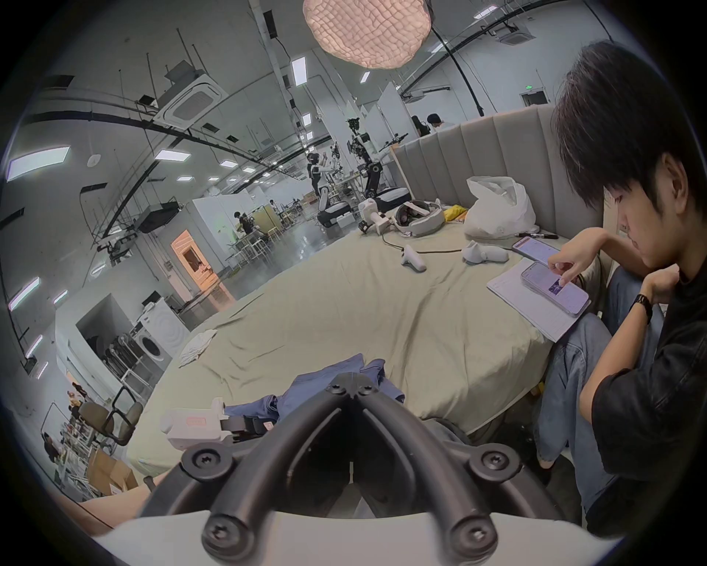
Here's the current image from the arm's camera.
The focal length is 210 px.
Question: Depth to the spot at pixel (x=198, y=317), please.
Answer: It's roughly 3.92 m from the lens.

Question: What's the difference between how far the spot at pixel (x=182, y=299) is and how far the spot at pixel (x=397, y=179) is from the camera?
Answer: Estimated 1.96 m.

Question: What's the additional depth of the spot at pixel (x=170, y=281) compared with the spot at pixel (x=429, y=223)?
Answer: 5.03 m more distance.

